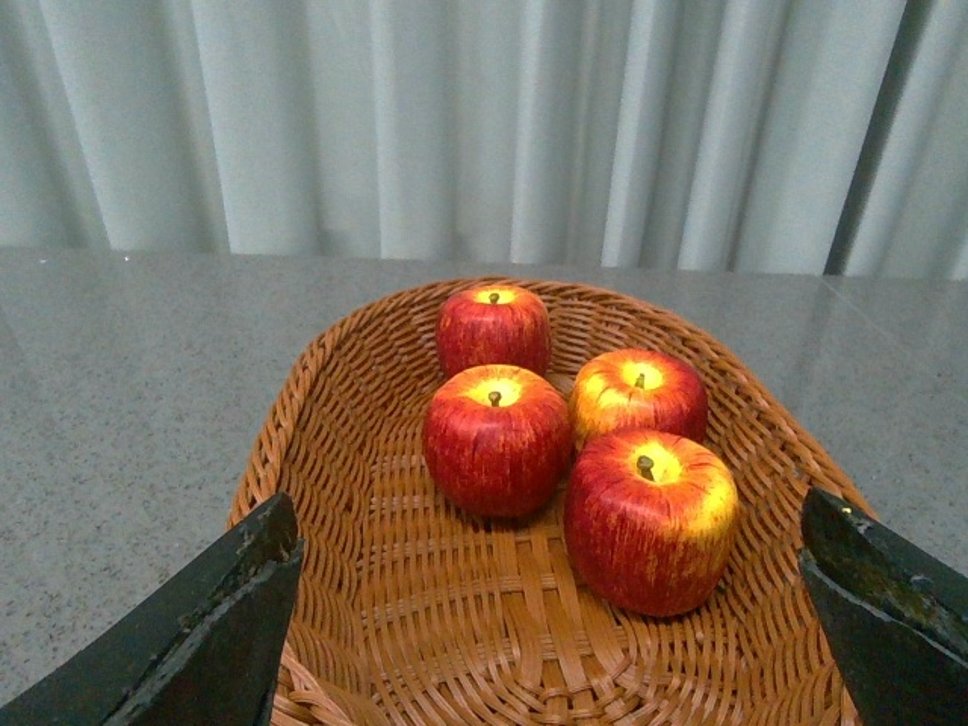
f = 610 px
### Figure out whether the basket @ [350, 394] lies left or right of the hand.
left

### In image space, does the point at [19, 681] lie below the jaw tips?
yes

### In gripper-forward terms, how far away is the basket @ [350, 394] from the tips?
roughly 21.3 centimeters

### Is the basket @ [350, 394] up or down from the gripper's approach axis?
down

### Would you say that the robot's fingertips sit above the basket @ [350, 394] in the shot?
no

